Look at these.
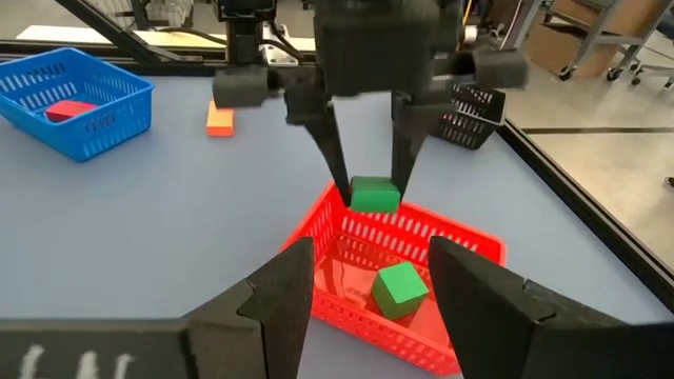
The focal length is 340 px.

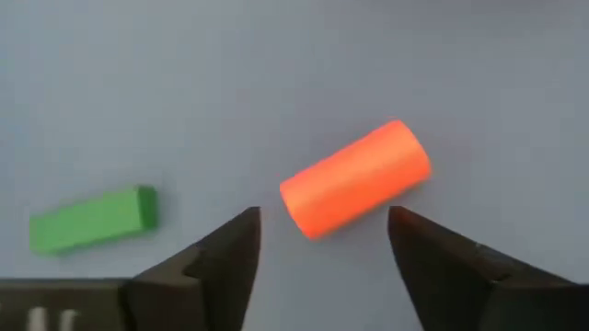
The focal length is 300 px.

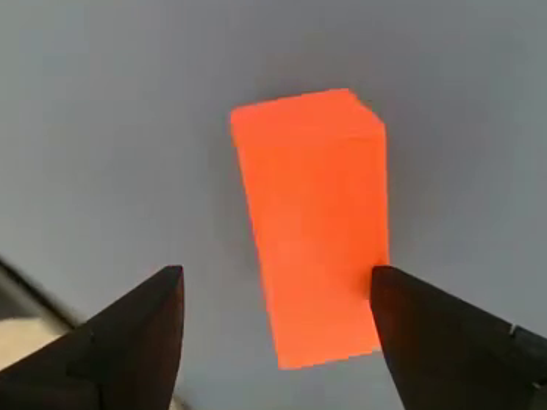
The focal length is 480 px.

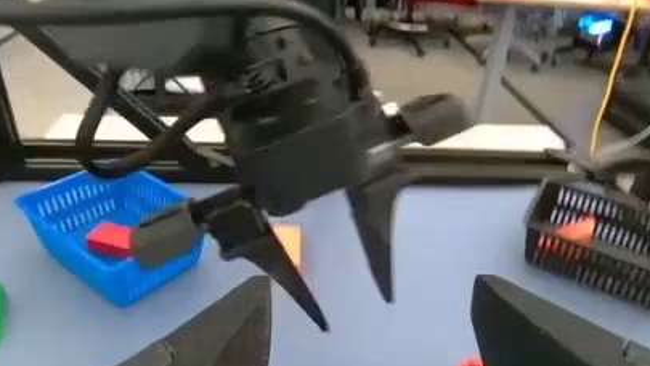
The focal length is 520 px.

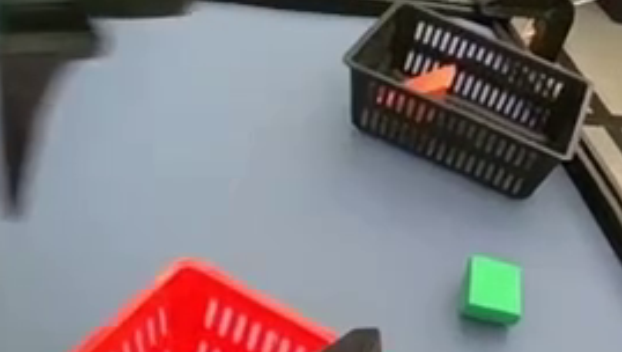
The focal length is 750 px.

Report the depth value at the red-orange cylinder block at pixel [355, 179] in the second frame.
0.128 m
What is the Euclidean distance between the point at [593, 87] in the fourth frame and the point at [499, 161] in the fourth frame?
3.144 m
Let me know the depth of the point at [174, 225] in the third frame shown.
0.150 m
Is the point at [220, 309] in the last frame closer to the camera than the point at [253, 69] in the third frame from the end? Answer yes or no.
no
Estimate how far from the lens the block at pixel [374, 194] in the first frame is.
0.232 m
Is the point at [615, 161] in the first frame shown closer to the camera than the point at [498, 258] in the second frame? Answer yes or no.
no
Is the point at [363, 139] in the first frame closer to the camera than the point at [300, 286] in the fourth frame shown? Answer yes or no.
no
